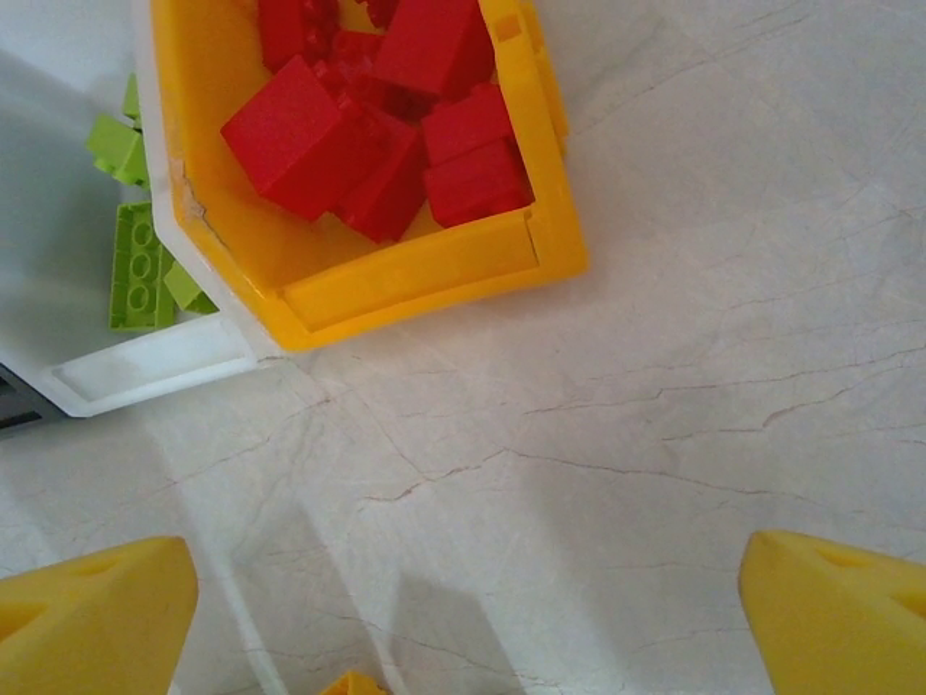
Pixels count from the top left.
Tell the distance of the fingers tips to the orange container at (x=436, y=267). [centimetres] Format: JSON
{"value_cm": 11.7}

